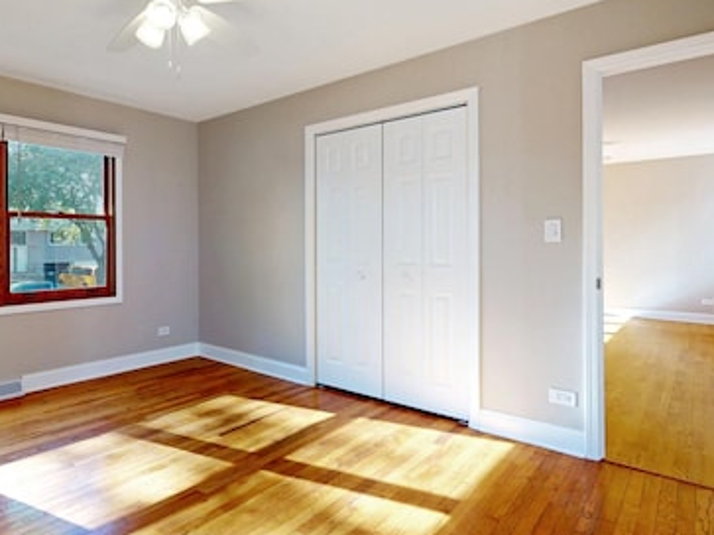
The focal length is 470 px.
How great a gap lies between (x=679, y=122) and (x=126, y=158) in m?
6.12

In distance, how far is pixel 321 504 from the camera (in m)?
2.27

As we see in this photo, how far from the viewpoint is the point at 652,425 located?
3.56 metres

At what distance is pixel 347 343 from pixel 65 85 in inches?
125

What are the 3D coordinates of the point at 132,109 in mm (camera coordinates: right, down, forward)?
(-2157, -1515, 4110)

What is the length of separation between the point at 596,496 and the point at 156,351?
11.9ft

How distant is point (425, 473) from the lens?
2.67 m

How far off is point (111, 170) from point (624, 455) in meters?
4.30

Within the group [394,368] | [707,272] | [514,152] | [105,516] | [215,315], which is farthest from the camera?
[707,272]

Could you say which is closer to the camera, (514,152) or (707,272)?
(514,152)

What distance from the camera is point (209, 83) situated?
365 centimetres

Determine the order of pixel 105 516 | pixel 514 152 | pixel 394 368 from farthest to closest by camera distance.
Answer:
pixel 394 368, pixel 514 152, pixel 105 516

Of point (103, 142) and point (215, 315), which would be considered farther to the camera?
point (215, 315)

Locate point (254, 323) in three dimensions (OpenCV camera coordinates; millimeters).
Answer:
(-1029, 536, 4487)

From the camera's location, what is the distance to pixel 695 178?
7.94 meters

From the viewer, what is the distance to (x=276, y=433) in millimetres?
3032

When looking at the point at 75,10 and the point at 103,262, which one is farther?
the point at 103,262

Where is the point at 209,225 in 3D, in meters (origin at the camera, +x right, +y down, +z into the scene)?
(-1.59, -0.45, 4.76)

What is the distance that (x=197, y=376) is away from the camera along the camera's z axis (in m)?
4.13

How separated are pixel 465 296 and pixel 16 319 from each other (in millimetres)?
3401

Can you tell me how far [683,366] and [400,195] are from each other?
3.44 metres

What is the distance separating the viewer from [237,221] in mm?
4548

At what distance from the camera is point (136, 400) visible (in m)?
3.41
